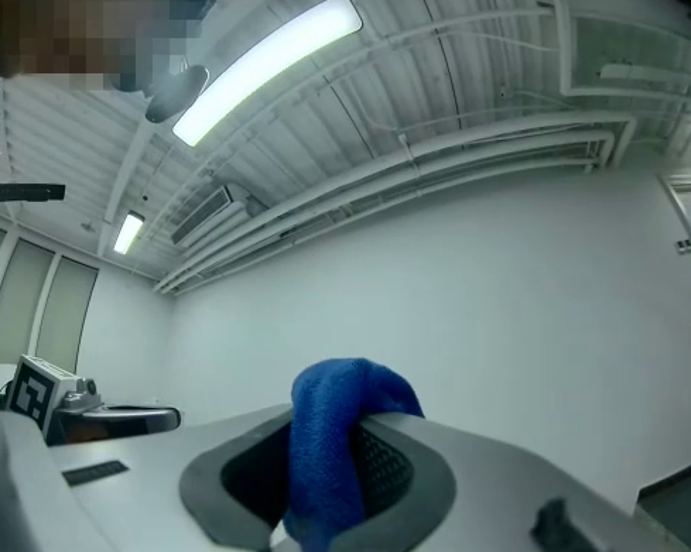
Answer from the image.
Prompt: What is the depth value of the point at (434,335) (m)?
Response: About 1.28 metres.

Prompt: Which is nearer to the camera, would you say: the point at (438,360) or the point at (393,136)?
Response: The point at (438,360).

Prompt: Work out how far the point at (267,290) is from the camera's viewpoint. Report lengths in m.
Response: About 2.13 metres.

Prompt: The point at (187,396) — depth (m)?
Response: About 2.18 metres.

Prompt: Given the point at (284,283) and the point at (156,364), return the one closer to the camera.
Response: The point at (284,283).

